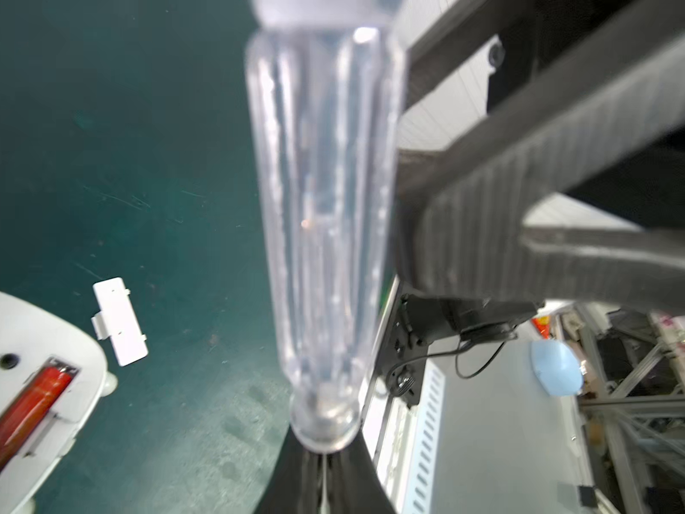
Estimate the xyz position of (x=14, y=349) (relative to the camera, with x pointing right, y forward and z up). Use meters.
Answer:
(-0.160, 0.131, -0.042)

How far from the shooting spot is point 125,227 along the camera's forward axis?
0.700 feet

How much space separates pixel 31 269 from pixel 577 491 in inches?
31.85

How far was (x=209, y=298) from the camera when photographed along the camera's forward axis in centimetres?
23.6

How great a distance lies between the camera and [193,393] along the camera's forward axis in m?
0.20

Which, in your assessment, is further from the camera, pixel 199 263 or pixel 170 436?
pixel 199 263

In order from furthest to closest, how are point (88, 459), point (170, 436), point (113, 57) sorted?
1. point (113, 57)
2. point (170, 436)
3. point (88, 459)

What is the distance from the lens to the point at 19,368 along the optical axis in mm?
130

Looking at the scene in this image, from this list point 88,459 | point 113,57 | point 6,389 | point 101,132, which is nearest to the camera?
point 6,389

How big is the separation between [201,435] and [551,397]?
68.5 centimetres

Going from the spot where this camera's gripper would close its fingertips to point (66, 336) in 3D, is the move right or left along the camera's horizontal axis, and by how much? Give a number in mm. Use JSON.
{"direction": "left", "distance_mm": 142}

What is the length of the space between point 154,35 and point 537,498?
76.1cm

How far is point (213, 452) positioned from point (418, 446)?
0.742 ft

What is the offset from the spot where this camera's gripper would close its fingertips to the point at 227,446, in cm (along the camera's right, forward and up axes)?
(-7.9, 11.2, -8.1)

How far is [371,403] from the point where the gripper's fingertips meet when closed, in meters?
0.24

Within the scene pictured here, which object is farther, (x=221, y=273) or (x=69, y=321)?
(x=221, y=273)

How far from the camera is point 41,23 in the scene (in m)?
0.23

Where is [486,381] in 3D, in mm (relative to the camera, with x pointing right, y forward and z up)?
(226, 473, -184)

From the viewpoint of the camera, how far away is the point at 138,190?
22.9 cm

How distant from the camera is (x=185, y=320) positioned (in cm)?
21.8

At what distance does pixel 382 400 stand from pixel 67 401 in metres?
0.27

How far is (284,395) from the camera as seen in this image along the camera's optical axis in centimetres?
25.0

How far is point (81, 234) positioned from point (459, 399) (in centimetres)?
45.3

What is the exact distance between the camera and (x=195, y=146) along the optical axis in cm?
28.1

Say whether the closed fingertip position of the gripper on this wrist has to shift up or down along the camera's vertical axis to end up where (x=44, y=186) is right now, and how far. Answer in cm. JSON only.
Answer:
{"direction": "up", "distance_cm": 9.5}

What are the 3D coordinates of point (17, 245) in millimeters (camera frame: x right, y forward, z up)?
(-205, 169, 7)

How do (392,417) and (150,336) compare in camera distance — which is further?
(392,417)
